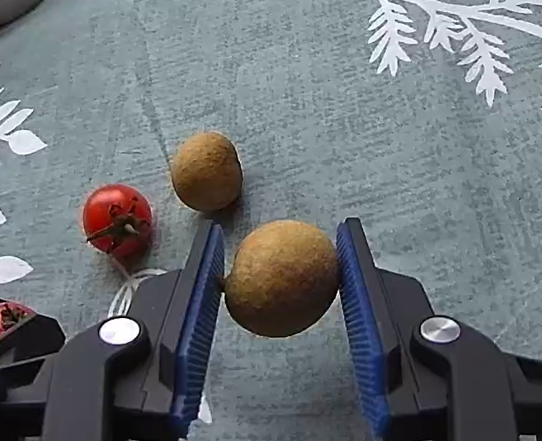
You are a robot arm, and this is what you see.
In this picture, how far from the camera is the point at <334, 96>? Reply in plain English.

The estimated depth of the point at <334, 96> from the camera is 0.190 m.

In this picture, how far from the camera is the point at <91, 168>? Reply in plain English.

The estimated depth of the point at <91, 168> from the camera is 0.232 m.

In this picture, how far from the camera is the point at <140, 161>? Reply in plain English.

The estimated depth of the point at <140, 161> from the camera is 0.220 m.

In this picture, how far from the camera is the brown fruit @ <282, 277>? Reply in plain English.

The estimated depth of the brown fruit @ <282, 277> from the camera is 0.110 m.

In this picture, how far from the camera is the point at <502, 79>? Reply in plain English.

The estimated depth of the point at <502, 79> from the camera is 0.159 m.

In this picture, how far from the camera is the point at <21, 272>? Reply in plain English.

The estimated depth of the point at <21, 272> from the camera is 0.214 m.

